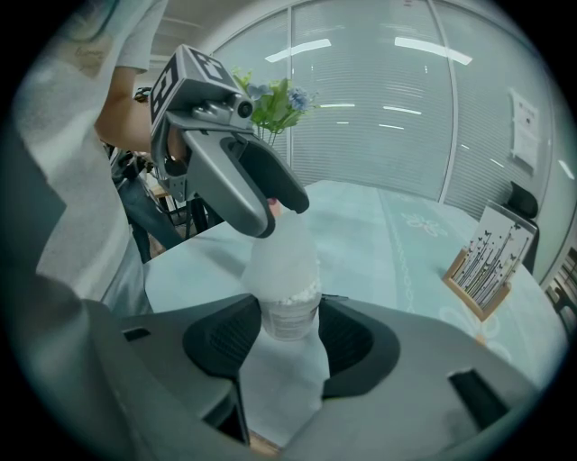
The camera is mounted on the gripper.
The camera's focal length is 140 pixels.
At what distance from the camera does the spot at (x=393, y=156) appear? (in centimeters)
64.3
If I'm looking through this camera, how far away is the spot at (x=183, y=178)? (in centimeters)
11.7
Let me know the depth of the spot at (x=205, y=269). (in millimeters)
179
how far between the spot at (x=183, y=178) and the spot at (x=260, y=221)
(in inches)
4.5
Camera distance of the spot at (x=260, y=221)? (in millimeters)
73
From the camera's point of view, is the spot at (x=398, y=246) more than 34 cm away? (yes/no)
no
